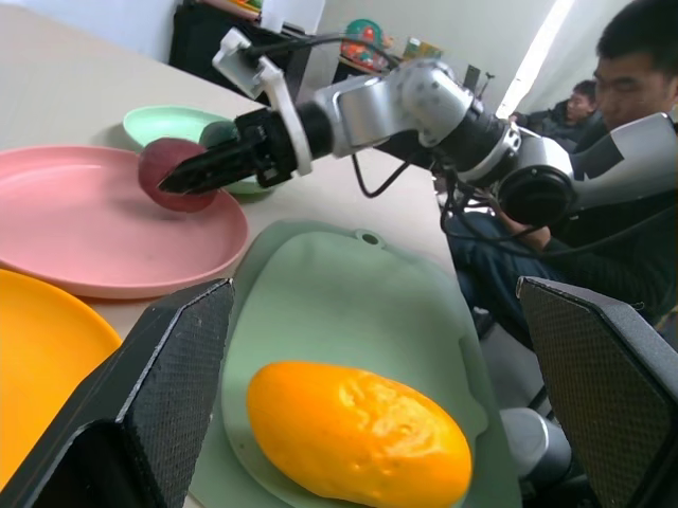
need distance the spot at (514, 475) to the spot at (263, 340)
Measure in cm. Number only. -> 16.6
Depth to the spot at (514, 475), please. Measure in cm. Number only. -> 23.5
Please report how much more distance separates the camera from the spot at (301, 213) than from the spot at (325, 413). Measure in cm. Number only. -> 25.2
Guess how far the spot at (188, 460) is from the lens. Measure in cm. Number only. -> 7.4
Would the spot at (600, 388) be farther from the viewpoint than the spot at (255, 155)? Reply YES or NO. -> NO
